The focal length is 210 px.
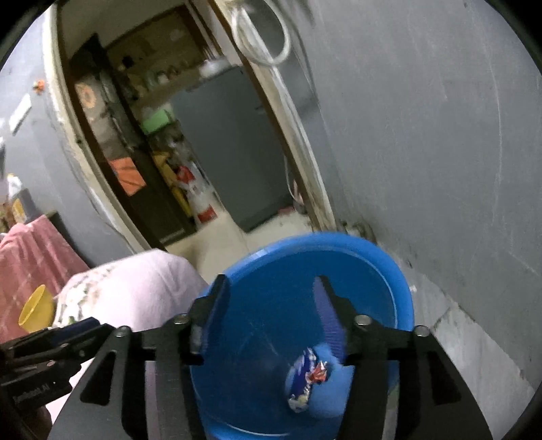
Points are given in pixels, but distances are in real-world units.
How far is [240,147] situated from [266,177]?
0.713 feet

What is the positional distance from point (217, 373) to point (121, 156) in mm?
1518

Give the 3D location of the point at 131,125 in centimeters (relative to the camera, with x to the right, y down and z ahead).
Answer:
(-97.8, -71.5, 113.1)

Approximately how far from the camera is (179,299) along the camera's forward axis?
0.863 ft

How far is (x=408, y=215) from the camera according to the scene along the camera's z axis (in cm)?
50.1

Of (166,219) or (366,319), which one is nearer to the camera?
(366,319)

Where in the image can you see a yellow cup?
(35,308)

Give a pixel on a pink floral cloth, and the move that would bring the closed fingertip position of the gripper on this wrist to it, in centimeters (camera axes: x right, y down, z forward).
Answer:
(135, 288), offset (-18.1, 4.8, 10.2)

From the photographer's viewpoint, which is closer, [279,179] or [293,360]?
[293,360]

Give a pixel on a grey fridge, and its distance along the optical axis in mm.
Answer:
(234, 145), 972 mm

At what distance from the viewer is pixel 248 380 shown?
10.60 inches

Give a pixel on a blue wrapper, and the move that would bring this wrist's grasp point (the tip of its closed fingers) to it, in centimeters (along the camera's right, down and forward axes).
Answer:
(301, 378), offset (6.5, 27.2, 20.3)

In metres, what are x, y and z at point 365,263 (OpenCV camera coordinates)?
(0.109, 0.043, 0.215)

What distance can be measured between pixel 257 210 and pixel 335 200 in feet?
1.57

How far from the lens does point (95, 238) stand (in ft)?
1.93

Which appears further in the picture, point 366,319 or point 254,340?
point 254,340

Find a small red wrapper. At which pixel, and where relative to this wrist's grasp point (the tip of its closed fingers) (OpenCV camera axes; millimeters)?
[318, 372], offset (97, 252, 198)

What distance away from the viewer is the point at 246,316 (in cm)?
31.6

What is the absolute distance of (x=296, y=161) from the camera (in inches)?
30.09

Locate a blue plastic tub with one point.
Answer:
(305, 250)

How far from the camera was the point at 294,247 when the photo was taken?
0.961ft

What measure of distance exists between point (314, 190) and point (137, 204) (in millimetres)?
1266

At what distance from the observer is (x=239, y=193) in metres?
1.09
